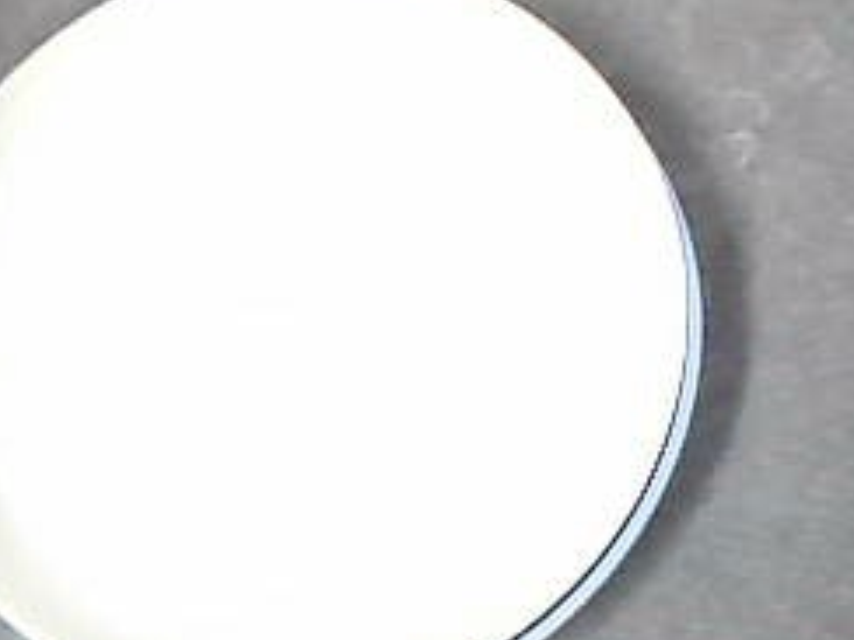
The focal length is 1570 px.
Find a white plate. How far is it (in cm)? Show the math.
Position in the image: (295, 337)
Edges: (12, 622), (578, 56)
Apparent size = √((578 − 12)² + (622 − 56)²) = 800 px
True size ≈ 20.1 cm
Distance = focal length × true size / apparent size = 1570 × 20.1 / 800 = 39.4 cm
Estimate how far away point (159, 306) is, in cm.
43.1
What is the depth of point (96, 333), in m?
0.43
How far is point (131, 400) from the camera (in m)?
0.42
